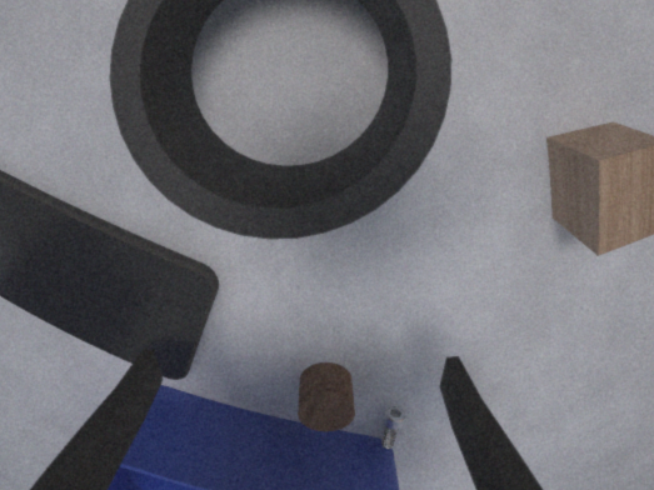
the block at (609, 184) distance from lens: 119mm
the bolt at (392, 425) depth from viewpoint: 210mm
est. distance the block at (609, 184) to the bin at (250, 473): 211mm
the spot at (206, 220) vs the spot at (276, 108) farther: the spot at (276, 108)
the cylinder at (325, 398) depth value: 181mm
which nearer the spot at (151, 470) or the spot at (251, 39): the spot at (251, 39)
measured depth of the phone at (81, 270): 167mm
sensor-to-bin at (250, 473) distance: 182mm
